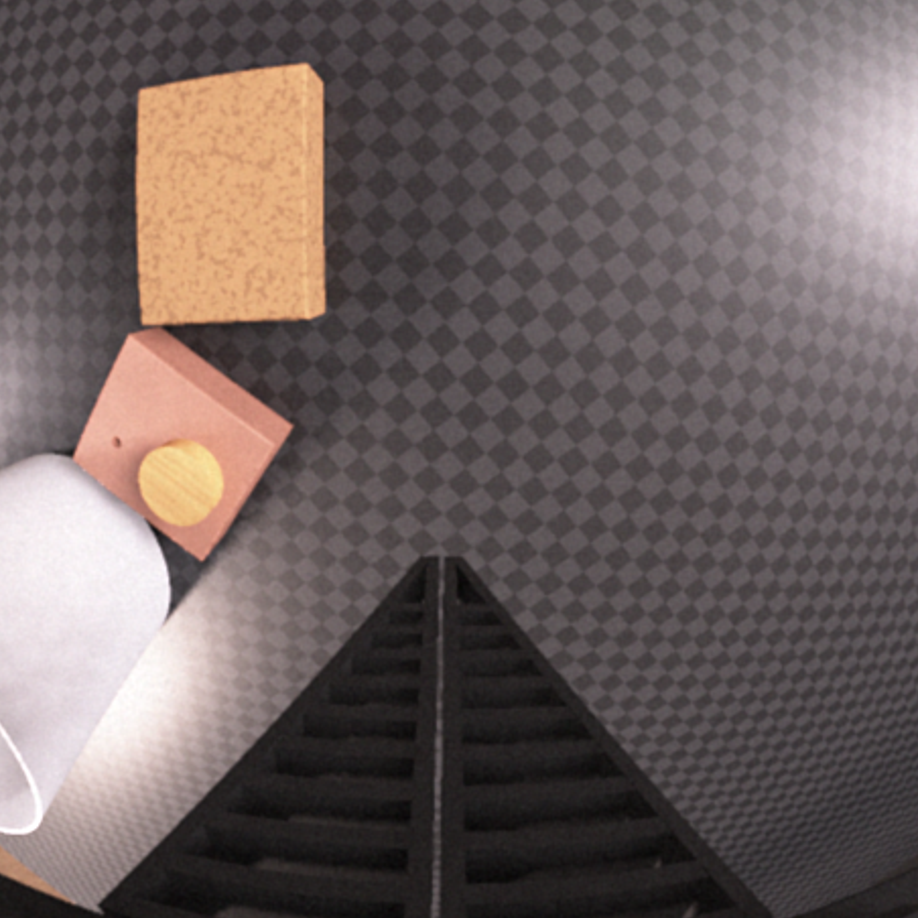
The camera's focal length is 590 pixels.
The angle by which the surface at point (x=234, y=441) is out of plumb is 90 deg.
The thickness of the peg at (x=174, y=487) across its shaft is 3 centimetres.
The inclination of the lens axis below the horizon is 70 deg.
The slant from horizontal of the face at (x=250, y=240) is 0 deg.
